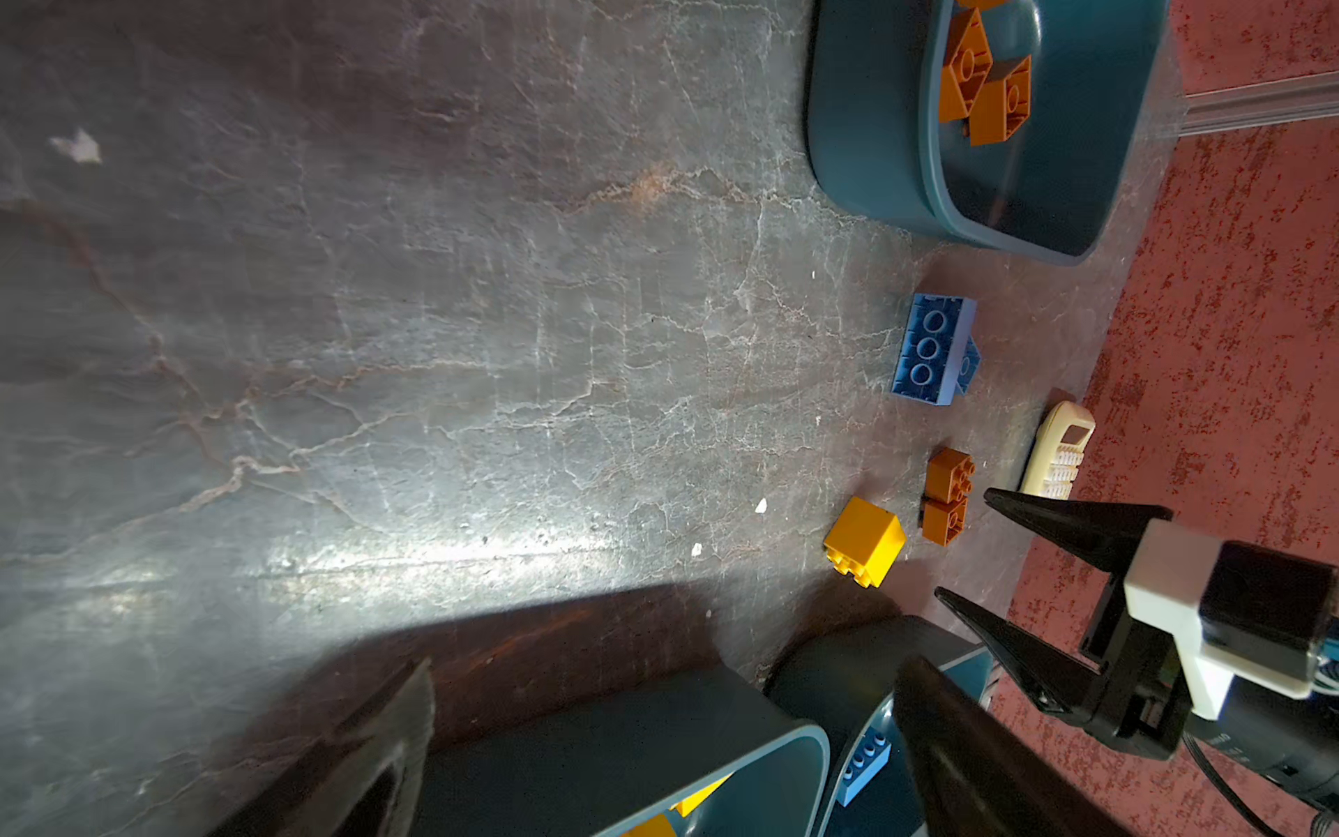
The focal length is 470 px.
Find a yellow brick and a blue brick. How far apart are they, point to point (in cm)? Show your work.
Yellow brick: pixel (867, 538), depth ≈ 30.3 cm
Blue brick: pixel (941, 318), depth ≈ 30.2 cm
Difference across the image ≈ 14.1 cm
Depth difference = 30.3 − 30.2 = 0.1 cm
Total distance = √(difference across the image² + depth difference²) = √(14.1² + 0.1²) = 14.1 cm
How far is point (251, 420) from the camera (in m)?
0.13
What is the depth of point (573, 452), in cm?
18.7
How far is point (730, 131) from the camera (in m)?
0.19
